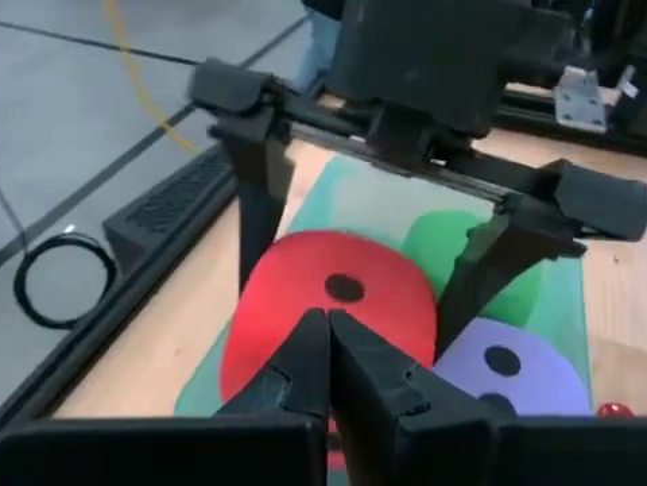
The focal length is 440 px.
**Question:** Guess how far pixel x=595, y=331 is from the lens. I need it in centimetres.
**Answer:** 31.9

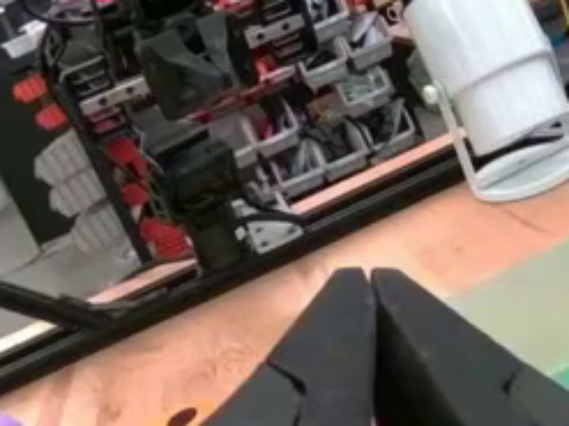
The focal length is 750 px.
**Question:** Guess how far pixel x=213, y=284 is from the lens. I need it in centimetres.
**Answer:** 74.8

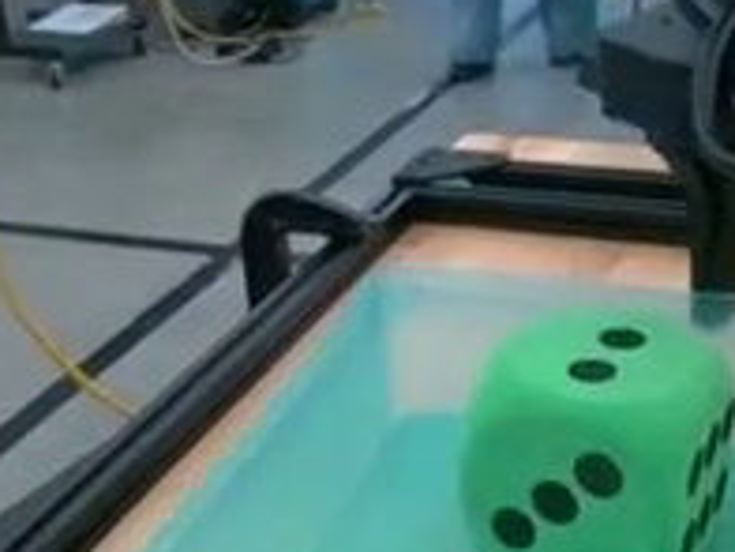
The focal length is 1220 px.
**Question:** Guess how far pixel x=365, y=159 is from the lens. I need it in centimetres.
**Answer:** 342.1

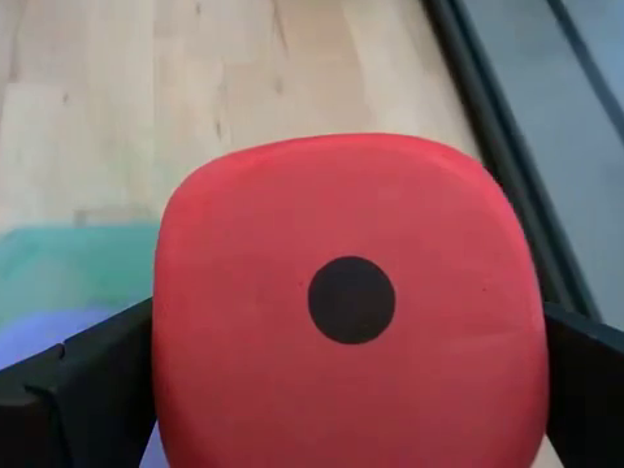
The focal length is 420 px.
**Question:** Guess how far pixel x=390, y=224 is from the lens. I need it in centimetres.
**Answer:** 7.9

